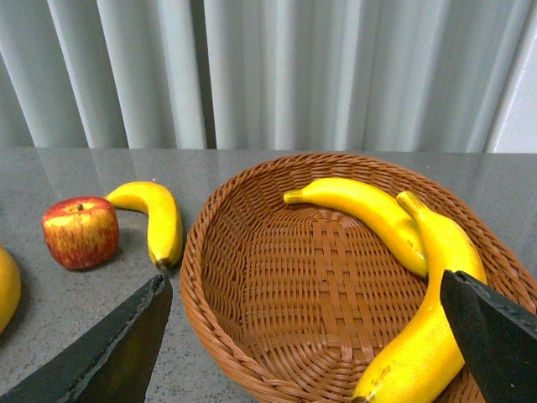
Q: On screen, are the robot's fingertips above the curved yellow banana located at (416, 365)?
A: Yes
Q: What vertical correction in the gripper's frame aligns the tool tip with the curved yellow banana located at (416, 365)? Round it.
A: Down 11 cm
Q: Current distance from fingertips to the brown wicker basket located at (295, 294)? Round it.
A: Around 21 cm
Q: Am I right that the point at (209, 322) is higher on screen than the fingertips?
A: No
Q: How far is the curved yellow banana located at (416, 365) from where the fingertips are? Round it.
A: Around 14 cm
